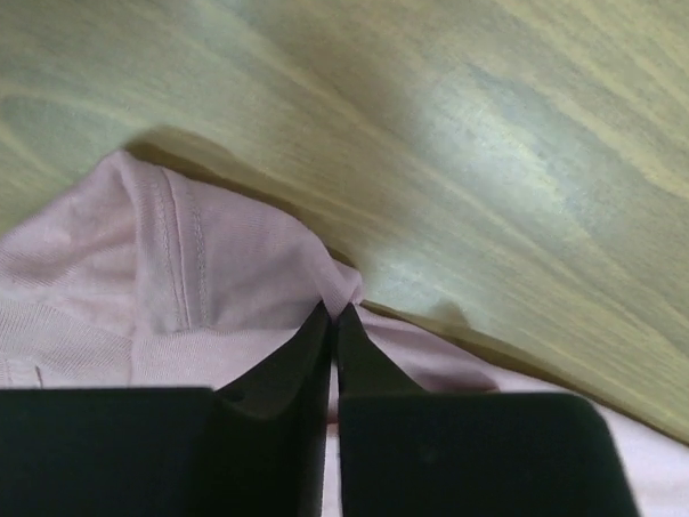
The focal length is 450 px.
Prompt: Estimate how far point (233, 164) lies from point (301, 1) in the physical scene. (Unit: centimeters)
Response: 4.7 cm

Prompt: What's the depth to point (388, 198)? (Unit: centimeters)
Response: 13.8 cm

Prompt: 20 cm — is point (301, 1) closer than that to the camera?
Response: yep

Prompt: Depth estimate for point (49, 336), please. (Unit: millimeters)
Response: 150 mm

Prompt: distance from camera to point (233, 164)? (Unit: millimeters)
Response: 130 mm

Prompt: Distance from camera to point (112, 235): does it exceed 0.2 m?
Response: nope

